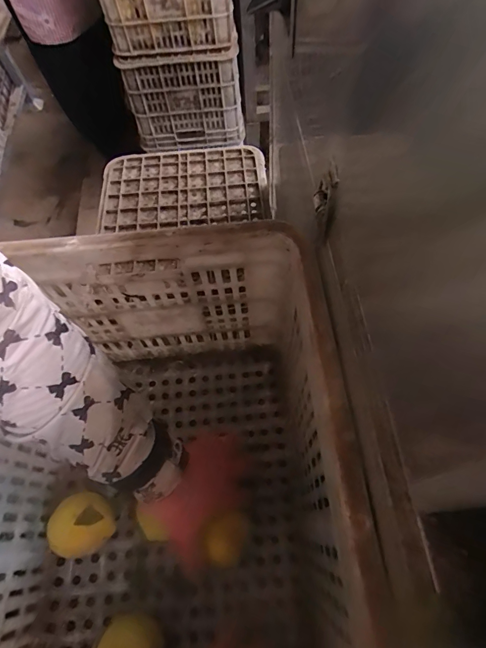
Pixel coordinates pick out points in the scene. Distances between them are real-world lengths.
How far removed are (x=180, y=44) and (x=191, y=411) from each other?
104.2cm

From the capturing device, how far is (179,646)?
1.468 ft

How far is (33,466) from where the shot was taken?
1.557ft

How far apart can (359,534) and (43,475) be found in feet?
1.354

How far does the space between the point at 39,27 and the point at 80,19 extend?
0.153 meters

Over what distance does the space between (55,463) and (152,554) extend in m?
0.175

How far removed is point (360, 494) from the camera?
0.841 feet

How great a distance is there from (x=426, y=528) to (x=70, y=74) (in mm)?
1467

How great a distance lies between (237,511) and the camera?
447mm

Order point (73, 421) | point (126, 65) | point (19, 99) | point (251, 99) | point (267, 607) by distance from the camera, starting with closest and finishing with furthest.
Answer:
point (73, 421)
point (267, 607)
point (126, 65)
point (251, 99)
point (19, 99)

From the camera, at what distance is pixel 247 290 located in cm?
45.2

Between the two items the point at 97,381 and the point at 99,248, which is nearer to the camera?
the point at 97,381

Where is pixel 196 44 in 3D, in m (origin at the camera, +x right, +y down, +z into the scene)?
(-0.130, -0.785, 1.044)

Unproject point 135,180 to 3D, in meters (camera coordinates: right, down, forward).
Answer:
(-0.237, -0.316, 0.831)

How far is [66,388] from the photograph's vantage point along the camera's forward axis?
288 mm

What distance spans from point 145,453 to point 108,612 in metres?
0.256

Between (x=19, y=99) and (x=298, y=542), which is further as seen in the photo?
(x=19, y=99)

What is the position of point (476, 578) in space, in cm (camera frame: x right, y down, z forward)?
(10.3, 11.2, 16.9)

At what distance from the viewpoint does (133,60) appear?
1071 millimetres

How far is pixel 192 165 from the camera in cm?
84.0

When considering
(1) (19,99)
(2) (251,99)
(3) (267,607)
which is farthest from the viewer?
(1) (19,99)

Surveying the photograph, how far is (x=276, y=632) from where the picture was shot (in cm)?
43.8

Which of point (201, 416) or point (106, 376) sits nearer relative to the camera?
point (106, 376)
